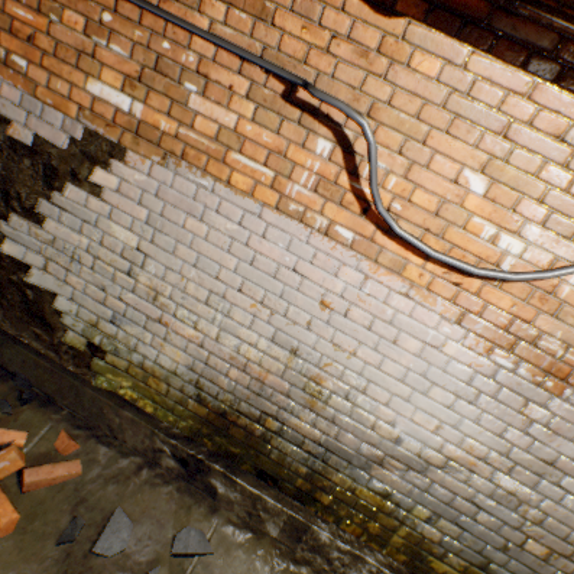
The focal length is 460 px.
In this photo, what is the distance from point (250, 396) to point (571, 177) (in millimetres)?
2147

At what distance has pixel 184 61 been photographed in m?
2.48

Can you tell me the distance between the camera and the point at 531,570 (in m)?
2.75

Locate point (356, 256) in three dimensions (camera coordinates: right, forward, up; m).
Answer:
(0.39, 2.53, 0.17)

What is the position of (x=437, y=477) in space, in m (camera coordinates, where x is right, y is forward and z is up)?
(0.90, 2.76, -1.13)

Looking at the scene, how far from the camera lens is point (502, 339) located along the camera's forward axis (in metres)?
2.44

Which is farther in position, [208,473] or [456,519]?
[208,473]

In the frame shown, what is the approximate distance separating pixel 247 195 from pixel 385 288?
93 cm

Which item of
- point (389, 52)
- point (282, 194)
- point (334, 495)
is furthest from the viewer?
point (334, 495)

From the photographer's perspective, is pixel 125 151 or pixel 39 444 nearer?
pixel 125 151

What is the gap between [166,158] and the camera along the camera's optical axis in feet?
8.83

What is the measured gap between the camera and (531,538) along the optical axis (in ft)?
8.84

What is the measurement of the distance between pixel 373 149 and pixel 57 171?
2.00 metres

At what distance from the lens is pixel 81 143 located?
2.81 meters

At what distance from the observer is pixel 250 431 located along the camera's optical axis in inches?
119

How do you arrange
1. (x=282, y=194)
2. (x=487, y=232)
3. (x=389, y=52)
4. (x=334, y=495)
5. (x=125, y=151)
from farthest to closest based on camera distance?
(x=334, y=495), (x=125, y=151), (x=282, y=194), (x=487, y=232), (x=389, y=52)

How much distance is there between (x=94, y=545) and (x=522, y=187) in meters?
3.04

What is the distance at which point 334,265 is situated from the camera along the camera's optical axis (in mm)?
2585

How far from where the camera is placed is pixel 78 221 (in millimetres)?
2976

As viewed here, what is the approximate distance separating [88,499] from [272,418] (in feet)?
3.97

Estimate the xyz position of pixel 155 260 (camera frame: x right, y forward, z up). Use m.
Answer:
(-0.81, 2.90, 0.17)

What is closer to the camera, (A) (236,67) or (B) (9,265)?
(A) (236,67)

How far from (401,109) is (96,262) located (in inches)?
81.9
